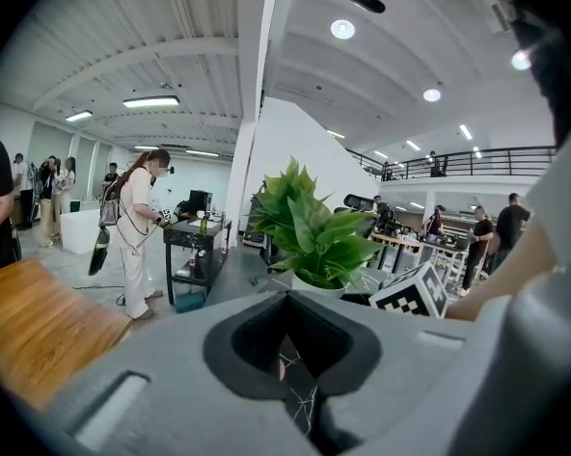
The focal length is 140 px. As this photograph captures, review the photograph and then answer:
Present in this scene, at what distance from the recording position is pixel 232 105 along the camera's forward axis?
2119 millimetres

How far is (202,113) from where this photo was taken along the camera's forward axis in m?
2.341

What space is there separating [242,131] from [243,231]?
218.3cm

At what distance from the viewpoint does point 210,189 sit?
15.185ft

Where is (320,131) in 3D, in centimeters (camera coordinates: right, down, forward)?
(95.6, -262.6, 344.9)

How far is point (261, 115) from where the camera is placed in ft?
9.955

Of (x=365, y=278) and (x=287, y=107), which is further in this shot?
(x=287, y=107)

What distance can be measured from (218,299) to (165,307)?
704mm

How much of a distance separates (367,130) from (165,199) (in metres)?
9.734

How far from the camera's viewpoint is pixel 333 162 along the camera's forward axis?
3647mm

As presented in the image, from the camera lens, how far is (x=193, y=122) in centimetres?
245.3

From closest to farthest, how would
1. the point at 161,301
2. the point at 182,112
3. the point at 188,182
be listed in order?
1. the point at 161,301
2. the point at 182,112
3. the point at 188,182

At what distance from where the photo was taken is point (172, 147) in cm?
395.5

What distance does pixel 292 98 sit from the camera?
16.697 feet

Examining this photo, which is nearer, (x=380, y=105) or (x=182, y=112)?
(x=182, y=112)

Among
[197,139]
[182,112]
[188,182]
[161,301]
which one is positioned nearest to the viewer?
[161,301]

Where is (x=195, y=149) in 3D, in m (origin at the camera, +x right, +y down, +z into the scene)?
(-3.051, -2.614, 4.086)

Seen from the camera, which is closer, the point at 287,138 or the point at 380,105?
the point at 287,138

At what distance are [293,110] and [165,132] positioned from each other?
3735 mm

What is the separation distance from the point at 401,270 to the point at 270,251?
3.337 m

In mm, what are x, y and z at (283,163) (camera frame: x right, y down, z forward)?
(-60, -1557, 3314)

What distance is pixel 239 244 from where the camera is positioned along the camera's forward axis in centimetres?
283.5

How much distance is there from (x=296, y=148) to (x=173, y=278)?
356.4 centimetres
